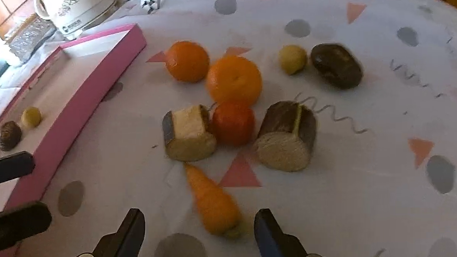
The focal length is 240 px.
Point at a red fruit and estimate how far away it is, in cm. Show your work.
Location: (234, 123)
Opposite edges: (227, 100), (238, 146)
Size in the image = sqrt((238 - 227)^2 + (146 - 100)^2) = 47 px
Actual size ≈ 3.1 cm
Distance = focal length * actual size / size in the image = 240 * 3.1 / 47 = 15.8 cm
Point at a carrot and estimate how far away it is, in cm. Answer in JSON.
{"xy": [214, 202], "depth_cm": 12.3}
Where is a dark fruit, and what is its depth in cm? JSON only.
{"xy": [336, 66], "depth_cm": 15.0}
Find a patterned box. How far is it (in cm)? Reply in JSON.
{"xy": [29, 40], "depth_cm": 51.4}
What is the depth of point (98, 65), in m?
0.210
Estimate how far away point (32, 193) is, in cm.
16.2
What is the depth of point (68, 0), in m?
0.356
